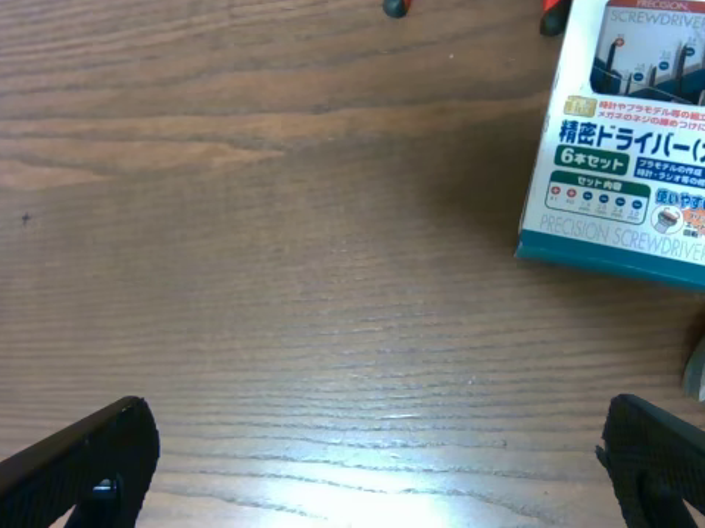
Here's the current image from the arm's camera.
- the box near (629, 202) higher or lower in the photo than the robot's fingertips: higher
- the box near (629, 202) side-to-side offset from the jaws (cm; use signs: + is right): 10.3
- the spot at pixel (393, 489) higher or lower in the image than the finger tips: lower
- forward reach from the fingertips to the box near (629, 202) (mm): 113
